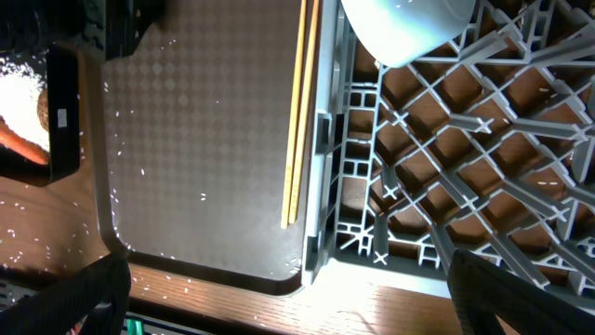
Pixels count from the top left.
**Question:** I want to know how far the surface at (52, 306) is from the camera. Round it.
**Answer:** about 6 cm

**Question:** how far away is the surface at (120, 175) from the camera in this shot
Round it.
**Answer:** about 40 cm

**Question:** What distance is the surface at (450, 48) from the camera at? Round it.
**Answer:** about 26 cm

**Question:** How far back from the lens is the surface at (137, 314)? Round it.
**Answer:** about 42 cm

